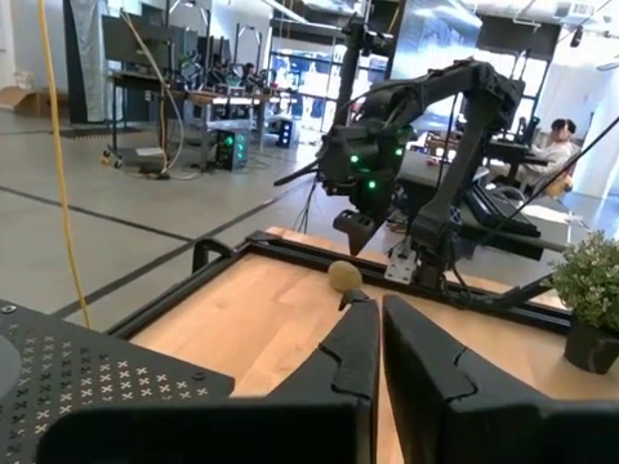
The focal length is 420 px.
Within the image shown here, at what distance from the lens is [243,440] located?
0.119 feet

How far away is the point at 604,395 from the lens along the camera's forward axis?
0.564 m

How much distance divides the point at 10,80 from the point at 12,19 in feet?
2.468

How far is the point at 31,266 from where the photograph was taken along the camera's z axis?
2.432 meters

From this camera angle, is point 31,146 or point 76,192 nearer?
point 76,192

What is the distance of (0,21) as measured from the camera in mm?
5483

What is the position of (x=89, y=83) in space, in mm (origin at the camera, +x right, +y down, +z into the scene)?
(-2989, -2034, 5901)

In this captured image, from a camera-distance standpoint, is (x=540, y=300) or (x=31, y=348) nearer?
(x=31, y=348)

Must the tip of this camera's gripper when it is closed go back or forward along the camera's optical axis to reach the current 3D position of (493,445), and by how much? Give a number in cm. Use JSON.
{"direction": "back", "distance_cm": 6.4}

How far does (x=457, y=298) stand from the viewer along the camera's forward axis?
2.502ft

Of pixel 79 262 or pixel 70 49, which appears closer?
pixel 79 262

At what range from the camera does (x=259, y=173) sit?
5.316 metres

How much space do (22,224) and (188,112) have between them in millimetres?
2779

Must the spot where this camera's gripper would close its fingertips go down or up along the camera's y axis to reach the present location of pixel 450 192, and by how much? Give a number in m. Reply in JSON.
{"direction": "up", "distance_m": 0.092}

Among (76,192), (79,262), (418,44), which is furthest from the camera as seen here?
(76,192)

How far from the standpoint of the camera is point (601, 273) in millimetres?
552

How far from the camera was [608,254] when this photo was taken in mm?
559

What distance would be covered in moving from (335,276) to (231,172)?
461.3 cm

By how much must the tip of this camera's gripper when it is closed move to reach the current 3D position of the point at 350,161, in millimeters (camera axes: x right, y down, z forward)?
(38, -115, 453)

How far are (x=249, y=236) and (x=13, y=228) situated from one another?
2.687 m

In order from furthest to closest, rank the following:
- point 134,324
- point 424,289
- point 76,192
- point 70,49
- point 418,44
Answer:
point 70,49 > point 76,192 > point 418,44 > point 424,289 > point 134,324

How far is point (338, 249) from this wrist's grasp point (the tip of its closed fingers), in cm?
82.0

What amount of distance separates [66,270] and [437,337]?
2.762 metres

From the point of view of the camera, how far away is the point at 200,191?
14.145ft

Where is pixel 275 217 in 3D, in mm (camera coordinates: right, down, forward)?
(-305, -135, 3866)

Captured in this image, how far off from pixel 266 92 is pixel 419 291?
17.069ft

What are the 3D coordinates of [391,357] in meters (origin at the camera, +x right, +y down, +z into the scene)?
(0.018, 0.027, 0.090)
